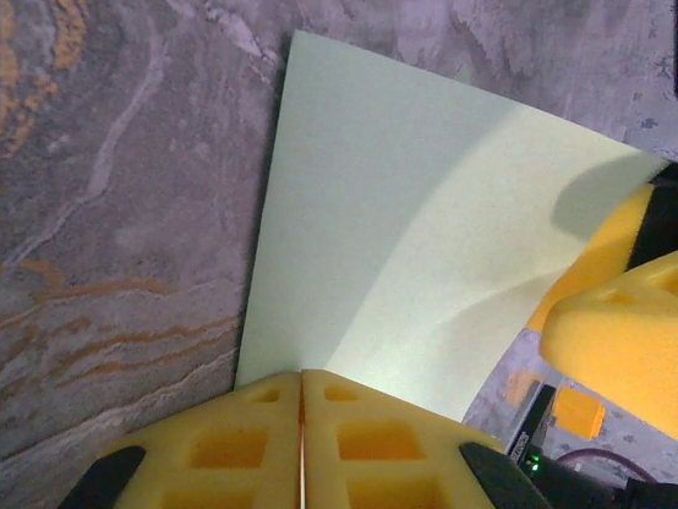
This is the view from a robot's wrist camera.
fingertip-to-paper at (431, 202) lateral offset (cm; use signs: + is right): 2.9
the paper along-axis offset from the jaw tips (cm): 2.8
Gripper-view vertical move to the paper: up
